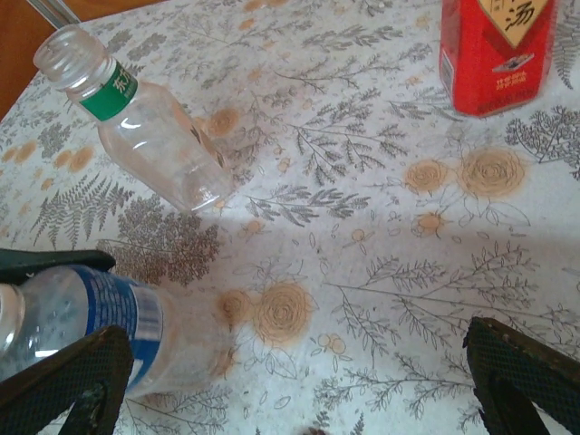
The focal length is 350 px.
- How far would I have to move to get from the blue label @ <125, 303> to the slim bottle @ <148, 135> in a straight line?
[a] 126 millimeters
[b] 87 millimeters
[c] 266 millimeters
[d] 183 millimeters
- a
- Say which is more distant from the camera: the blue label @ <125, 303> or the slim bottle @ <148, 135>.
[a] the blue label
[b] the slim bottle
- b
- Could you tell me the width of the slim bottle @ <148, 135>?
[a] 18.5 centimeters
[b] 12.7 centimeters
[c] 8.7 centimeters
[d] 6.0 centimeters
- d
